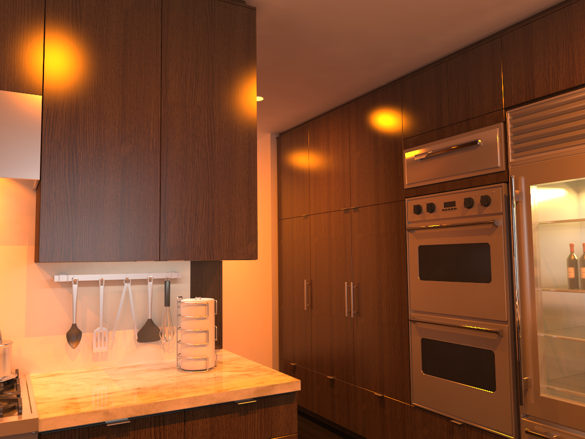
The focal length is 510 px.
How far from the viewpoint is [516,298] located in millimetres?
2479

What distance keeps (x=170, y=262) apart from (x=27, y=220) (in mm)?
633

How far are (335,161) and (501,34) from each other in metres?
1.62

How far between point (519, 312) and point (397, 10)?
5.25 feet

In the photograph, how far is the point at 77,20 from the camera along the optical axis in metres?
1.98

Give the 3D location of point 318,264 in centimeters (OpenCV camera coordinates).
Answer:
(22, 37, 420)

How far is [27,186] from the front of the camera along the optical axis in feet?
6.96

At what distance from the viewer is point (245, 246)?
7.41 feet

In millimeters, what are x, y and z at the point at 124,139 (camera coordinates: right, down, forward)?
(-675, -320, 2031)

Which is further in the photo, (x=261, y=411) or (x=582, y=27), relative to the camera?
(x=582, y=27)

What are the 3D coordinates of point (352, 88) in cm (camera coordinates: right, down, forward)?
(43, -94, 366)

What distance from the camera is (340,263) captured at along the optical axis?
393 centimetres

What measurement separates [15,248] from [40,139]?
51 centimetres

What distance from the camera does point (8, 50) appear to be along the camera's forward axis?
1.85m

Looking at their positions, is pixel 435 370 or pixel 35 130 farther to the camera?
pixel 435 370

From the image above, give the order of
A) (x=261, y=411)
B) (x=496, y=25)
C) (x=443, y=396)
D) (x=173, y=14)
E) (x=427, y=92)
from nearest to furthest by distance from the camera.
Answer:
1. (x=261, y=411)
2. (x=173, y=14)
3. (x=496, y=25)
4. (x=443, y=396)
5. (x=427, y=92)

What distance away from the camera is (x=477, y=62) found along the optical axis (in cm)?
282

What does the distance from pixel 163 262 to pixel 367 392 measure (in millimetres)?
1955

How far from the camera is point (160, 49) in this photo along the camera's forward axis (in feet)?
6.99

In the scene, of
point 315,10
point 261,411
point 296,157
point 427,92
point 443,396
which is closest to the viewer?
point 261,411

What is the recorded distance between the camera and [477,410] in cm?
274

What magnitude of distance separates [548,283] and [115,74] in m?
2.16

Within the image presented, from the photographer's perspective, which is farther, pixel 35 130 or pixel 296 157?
pixel 296 157
